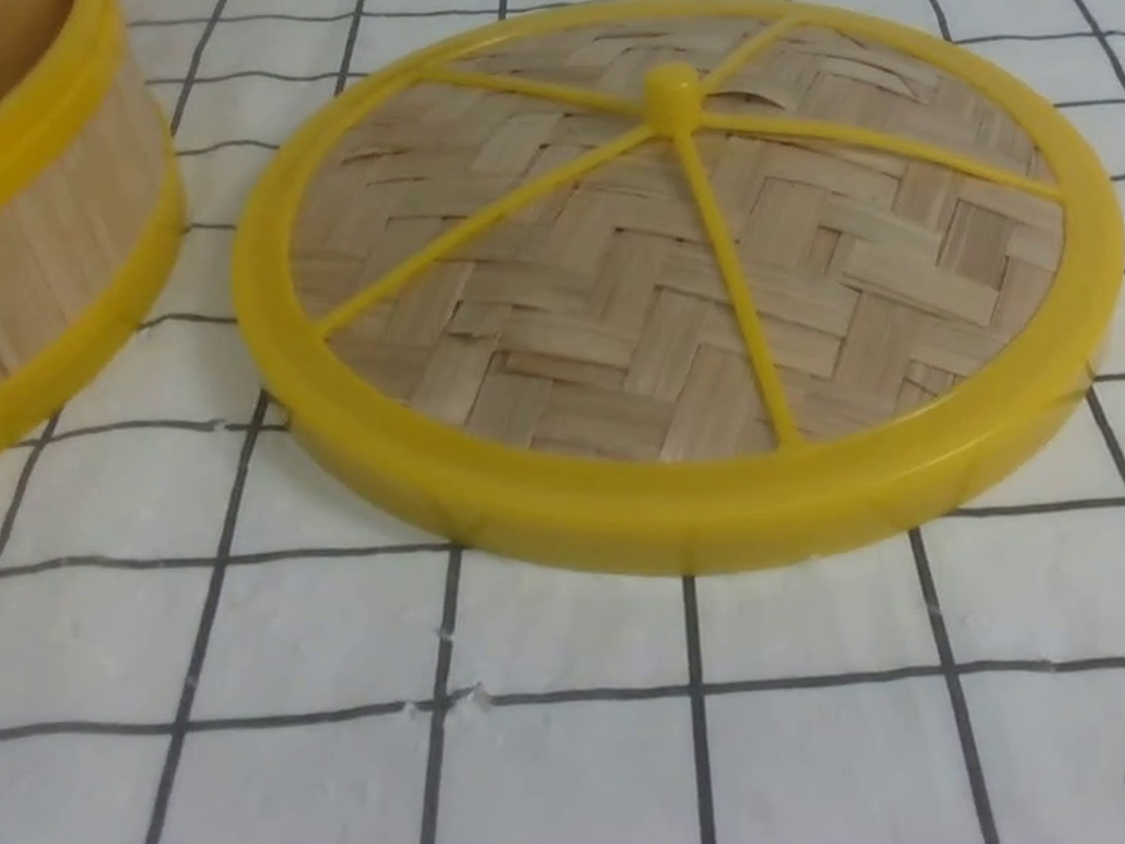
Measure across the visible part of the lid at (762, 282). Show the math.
True size ≈ 21.1 cm
Endpoints: (235, 297), (1124, 273)
Size in the image = √((1124 − 235)² + (297 − 273)²) = 889 px
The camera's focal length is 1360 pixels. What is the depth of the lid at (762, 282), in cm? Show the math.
Depth = focal length × true size / size in the image = 1360 × 21.1 / 889 = 32.3 cm
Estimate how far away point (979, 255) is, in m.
0.318
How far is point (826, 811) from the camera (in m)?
0.241
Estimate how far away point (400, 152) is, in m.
0.358
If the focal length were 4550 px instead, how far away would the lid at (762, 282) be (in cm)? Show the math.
Depth = focal length × true size / size in the image = 4550 × 21.1 / 889 = 108.0 cm
